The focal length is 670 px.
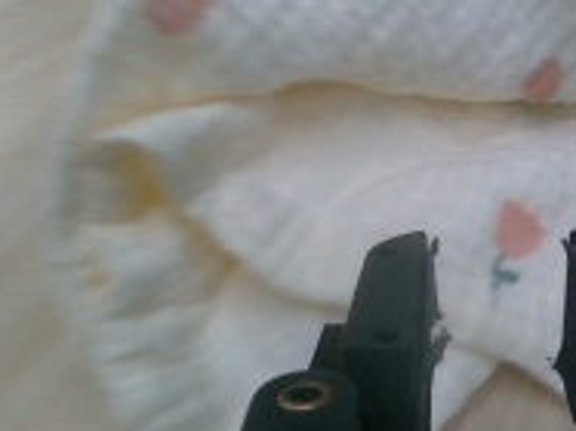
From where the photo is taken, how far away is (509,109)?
0.207 meters

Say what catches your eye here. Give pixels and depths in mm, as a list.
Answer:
- cloth (398, 167): 194 mm

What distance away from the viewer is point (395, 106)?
204 mm

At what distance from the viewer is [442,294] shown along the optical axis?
0.170 meters

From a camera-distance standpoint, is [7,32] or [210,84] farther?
[7,32]

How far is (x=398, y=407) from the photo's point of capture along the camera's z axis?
74 millimetres

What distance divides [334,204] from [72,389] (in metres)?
0.078

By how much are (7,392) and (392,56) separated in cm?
12.5

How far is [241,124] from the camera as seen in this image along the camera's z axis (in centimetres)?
18.4

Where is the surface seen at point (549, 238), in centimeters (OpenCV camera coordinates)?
(7.4, 0.6, 18.0)

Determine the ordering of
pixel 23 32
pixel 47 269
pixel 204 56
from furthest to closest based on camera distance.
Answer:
pixel 23 32 → pixel 47 269 → pixel 204 56

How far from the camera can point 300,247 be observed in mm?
178

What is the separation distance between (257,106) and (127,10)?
0.040 m

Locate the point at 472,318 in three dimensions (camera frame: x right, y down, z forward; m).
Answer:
(0.048, 0.027, 0.167)

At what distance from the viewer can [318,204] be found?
18.6 centimetres

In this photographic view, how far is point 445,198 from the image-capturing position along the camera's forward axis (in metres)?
0.186

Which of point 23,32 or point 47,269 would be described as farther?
point 23,32

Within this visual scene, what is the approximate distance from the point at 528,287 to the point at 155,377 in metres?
0.098
